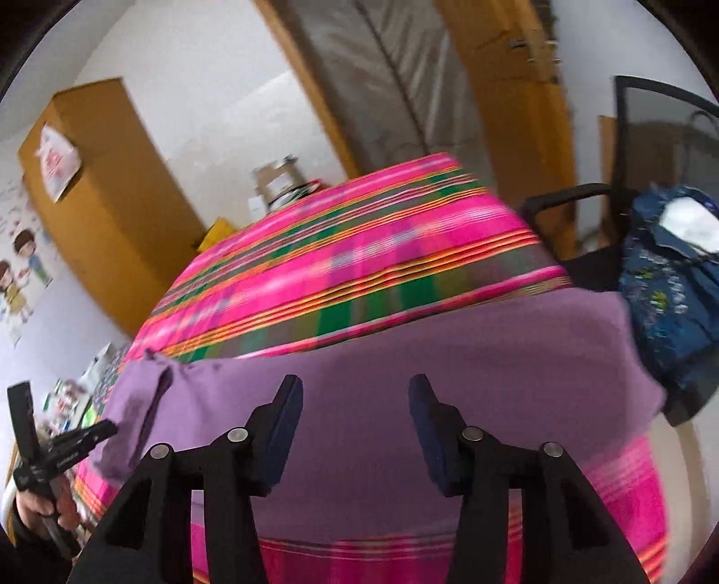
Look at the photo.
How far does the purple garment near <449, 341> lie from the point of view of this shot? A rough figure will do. 7 inches
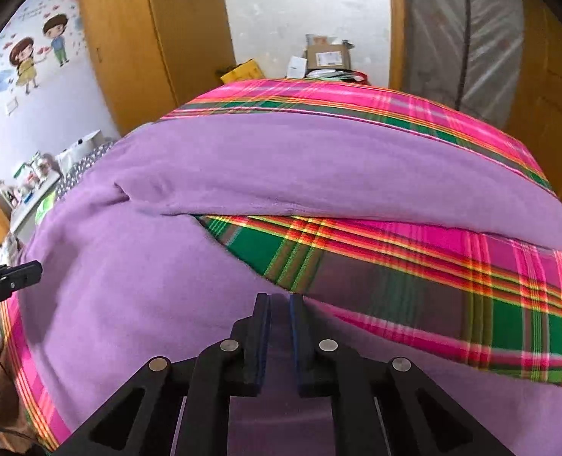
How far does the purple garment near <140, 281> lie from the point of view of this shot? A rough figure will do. 6 inches
